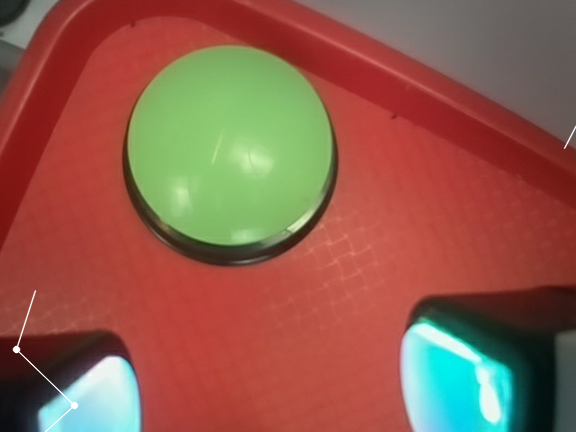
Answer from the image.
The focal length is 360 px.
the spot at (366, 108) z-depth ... 16 cm
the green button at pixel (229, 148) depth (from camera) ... 12 cm
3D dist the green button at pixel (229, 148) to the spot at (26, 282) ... 10 cm
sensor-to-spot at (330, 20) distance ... 15 cm
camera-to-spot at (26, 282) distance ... 14 cm
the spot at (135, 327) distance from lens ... 14 cm
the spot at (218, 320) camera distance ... 15 cm
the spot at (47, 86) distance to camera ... 13 cm
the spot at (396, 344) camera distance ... 16 cm
